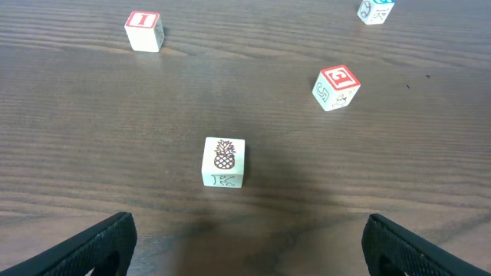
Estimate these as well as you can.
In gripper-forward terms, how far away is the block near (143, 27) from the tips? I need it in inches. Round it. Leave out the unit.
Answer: 8
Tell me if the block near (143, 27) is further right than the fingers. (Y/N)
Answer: N
